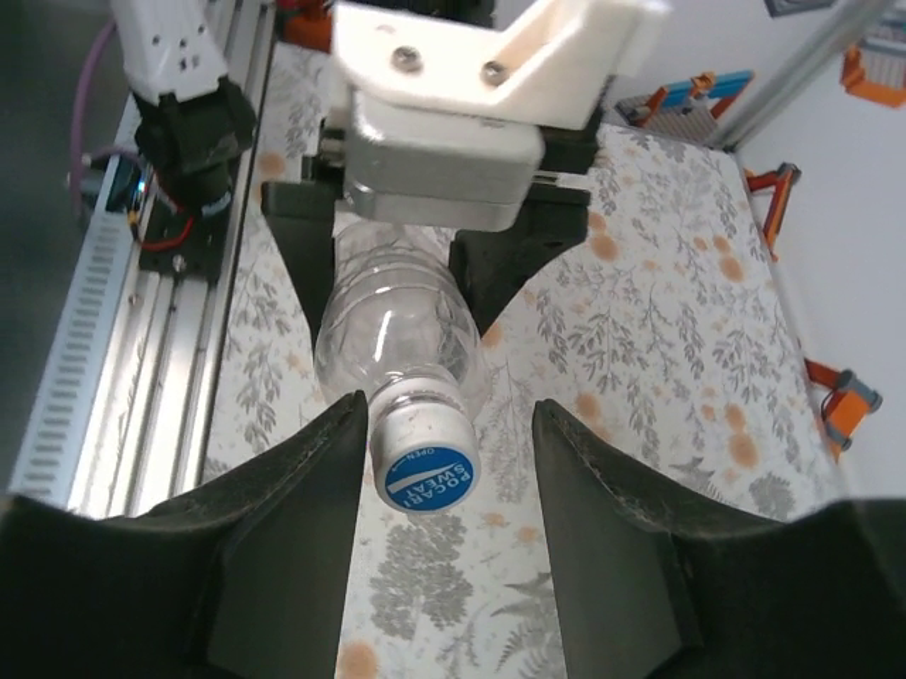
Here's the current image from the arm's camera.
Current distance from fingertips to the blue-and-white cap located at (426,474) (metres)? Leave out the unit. 0.018
